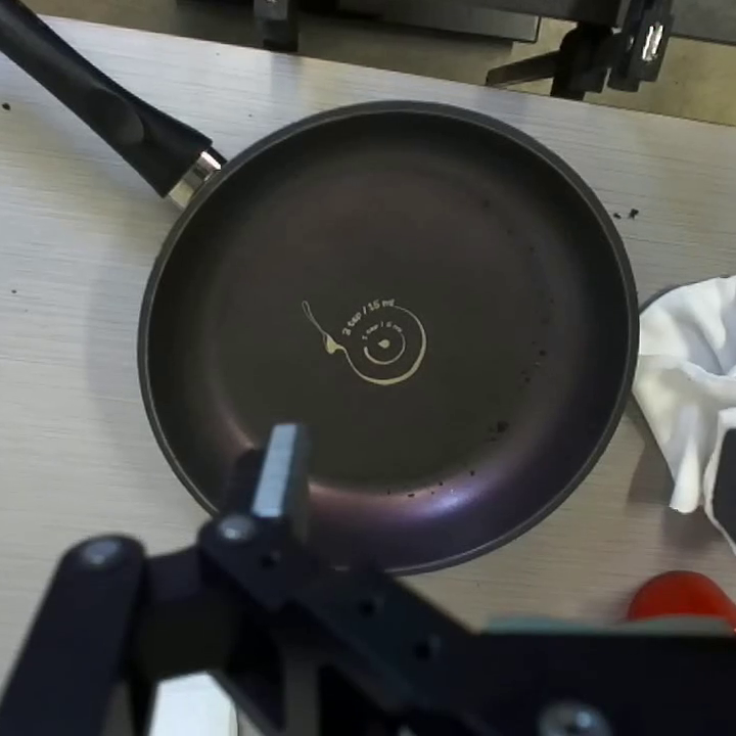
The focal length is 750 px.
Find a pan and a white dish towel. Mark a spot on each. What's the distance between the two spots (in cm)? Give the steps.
Pan: pixel (388, 303), depth ≈ 52.4 cm
White dish towel: pixel (724, 379), depth ≈ 51.7 cm
Offset in the image plane ≈ 23.7 cm
Depth offset = 52.4 − 51.7 = 0.7 cm
Distance = √(offset in the image plane² + depth offset²) = √(23.7² + 0.7²) = 23.7 cm
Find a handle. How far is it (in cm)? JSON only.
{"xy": [151, 139], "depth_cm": 42.7}
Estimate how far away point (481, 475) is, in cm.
56.3
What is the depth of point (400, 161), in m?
0.489
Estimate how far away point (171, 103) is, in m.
0.471
